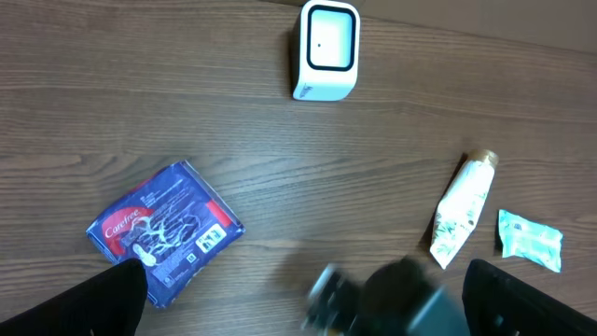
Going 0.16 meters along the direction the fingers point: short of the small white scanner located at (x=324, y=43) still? yes
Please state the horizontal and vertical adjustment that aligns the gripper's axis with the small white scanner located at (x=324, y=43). Aligning the claw with the small white scanner located at (x=324, y=43) in the gripper's frame takes 3.2 centimeters right and 4.4 centimeters up.
